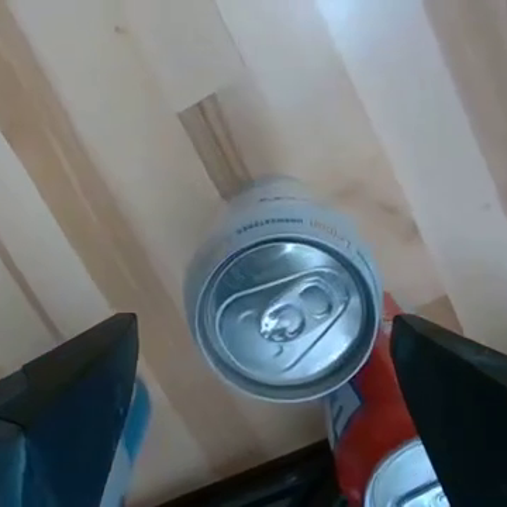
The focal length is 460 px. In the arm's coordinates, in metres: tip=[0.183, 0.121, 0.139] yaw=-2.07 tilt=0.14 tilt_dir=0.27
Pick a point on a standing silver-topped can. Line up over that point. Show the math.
Standing silver-topped can: at (285, 328)
Where the gripper would land: (268, 305)
Offset right in the image ≈ 0.005 m
Offset up in the image ≈ -0.007 m
Image right, in the arm's axes = (cos(yaw), sin(yaw)) = (cos(-2.07), sin(-2.07)) = (-0.479, -0.878)
Image up, in the arm's axes = (-sin(yaw), cos(yaw)) = (0.878, -0.479)
Move = offset right × image right + offset up × image up = 0.005 × (-0.479, -0.878) + (-0.007) × (0.878, -0.479) = (-0.009, -0.001) m
Target = tip + move = (0.183, 0.121) + (-0.009, -0.001) = (0.174, 0.120) m
Distance to move = √((-0.009)² + (-0.001)²) = 0.009 m
Lined up before moving (within 0.02 m)? 0.009 < 0.02, so yes
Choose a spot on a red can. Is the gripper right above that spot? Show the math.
Red can: at (371, 421)
Where the gripper would land: (268, 305)
Offset right in the image ≈ 0.037 m
Offset up in the image ≈ -0.048 m
Image right, in the arm's axes = (cos(yaw), sin(yaw)) = (cos(-2.07), sin(-2.07)) = (-0.479, -0.878)
Image up, in the arm's axes = (-sin(yaw), cos(yaw)) = (0.878, -0.479)
Move = offset right × image right + offset up × image up = 0.037 × (-0.479, -0.878) + (-0.048) × (0.878, -0.479) = (-0.060, -0.009) m
Target = tip + move = (0.183, 0.121) + (-0.060, -0.009) = (0.123, 0.112) m
Distance to move = √((-0.060)² + (-0.009)²) = 0.061 m
Lined up (within 0.02 m)? 0.061 ≥ 0.02, so no
